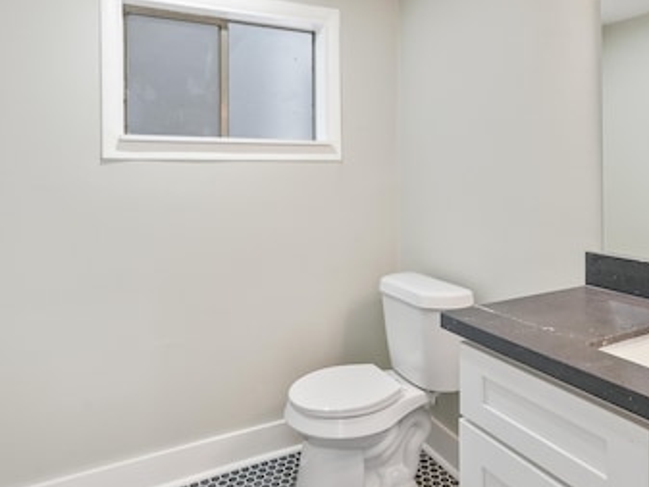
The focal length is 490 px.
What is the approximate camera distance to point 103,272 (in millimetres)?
2005

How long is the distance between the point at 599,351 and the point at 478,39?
4.46 feet

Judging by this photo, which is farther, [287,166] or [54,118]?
[287,166]

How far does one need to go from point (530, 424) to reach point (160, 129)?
5.91 ft

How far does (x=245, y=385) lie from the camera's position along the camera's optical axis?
2.32 metres

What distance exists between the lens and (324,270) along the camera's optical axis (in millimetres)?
2404

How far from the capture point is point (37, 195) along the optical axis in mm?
1871

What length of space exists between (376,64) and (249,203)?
0.95m

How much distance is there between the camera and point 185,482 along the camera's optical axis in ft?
7.30

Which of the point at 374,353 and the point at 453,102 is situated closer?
the point at 453,102

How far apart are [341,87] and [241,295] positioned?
1.08 meters

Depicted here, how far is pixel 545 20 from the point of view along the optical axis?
62.2 inches

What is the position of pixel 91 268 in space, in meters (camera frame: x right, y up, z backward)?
(-0.89, -0.08, -1.99)

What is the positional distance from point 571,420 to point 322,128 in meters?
1.73

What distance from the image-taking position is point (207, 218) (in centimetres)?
214

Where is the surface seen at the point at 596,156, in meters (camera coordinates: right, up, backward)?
(0.87, 0.28, -1.49)

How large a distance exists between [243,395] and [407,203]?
1.17 meters

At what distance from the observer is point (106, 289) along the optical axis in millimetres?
2021

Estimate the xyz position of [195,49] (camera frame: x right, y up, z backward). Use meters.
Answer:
(-0.58, 0.89, -2.16)

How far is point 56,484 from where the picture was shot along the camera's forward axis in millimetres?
2044
